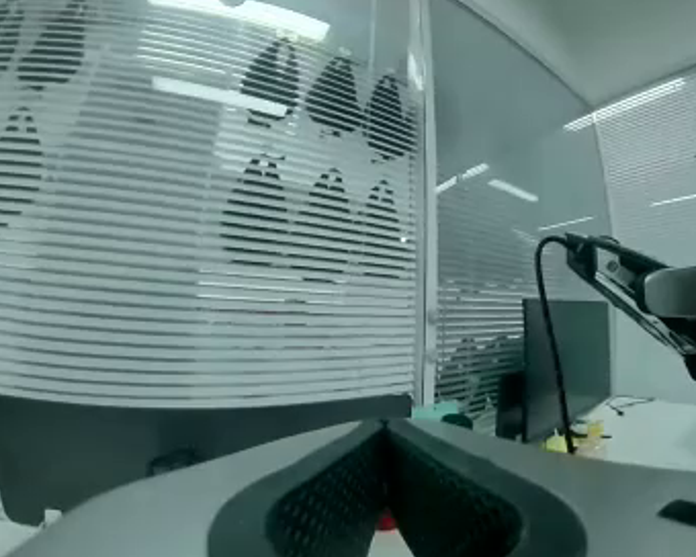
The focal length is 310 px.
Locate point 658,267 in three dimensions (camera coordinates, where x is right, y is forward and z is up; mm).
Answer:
(164, 118, 5)

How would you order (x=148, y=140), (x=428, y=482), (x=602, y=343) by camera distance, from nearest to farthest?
1. (x=428, y=482)
2. (x=148, y=140)
3. (x=602, y=343)

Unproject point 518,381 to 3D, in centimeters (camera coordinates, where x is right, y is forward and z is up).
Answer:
(48.9, 79.0, -30.4)

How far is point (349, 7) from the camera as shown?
2.354ft

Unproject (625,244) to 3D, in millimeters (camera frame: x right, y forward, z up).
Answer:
(1398, 1209, 168)

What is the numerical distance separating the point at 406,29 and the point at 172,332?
1.04 metres

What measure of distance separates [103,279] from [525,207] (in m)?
1.17

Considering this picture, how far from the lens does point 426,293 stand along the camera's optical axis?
70.6 centimetres

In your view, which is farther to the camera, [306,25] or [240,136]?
[306,25]

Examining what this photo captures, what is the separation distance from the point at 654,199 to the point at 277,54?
1.74 m

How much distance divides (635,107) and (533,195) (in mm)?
1070

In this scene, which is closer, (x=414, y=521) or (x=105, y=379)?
(x=414, y=521)

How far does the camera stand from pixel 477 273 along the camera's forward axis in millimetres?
832

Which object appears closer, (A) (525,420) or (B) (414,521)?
(B) (414,521)

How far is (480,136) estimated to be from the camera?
0.88m

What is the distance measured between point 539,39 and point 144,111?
1.74 meters

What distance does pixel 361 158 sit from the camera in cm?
72.0

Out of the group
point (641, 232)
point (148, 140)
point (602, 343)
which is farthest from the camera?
point (641, 232)

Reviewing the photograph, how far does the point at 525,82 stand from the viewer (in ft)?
3.39

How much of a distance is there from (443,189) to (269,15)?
64.5 cm

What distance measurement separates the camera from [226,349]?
55.8 cm

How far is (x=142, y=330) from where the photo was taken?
0.50m

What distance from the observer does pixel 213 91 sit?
22.75 inches
